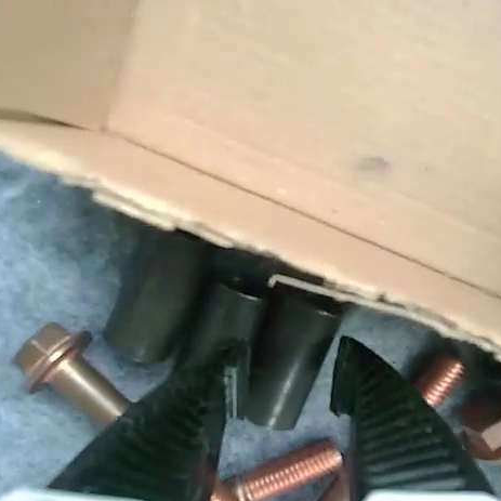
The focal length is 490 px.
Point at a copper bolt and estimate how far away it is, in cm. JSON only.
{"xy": [294, 470], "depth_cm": 13.5}
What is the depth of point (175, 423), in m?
0.093
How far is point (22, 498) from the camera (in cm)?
6.9
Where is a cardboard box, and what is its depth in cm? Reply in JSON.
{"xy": [391, 146], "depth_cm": 11.8}
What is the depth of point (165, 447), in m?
0.087
